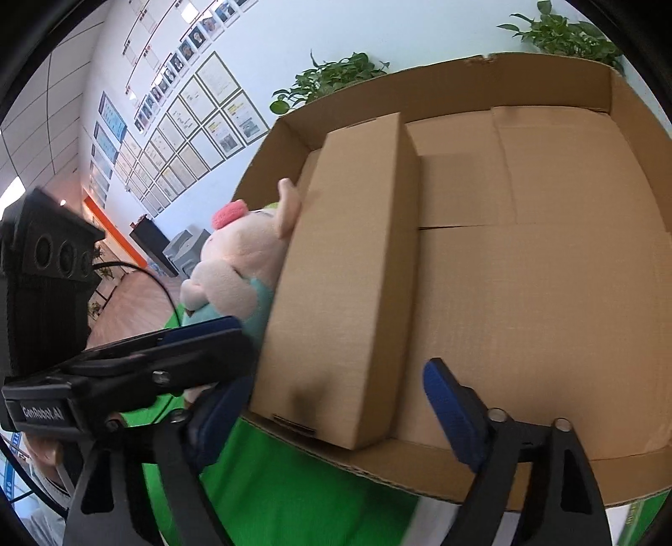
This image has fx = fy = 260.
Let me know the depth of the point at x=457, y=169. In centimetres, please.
19.0 cm
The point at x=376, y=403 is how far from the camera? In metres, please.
0.131 m
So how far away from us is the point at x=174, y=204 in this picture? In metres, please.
2.200 m
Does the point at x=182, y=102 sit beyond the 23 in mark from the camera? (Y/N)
Y
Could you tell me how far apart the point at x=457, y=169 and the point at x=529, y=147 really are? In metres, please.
0.077 m
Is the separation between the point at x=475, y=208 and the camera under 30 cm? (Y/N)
Y
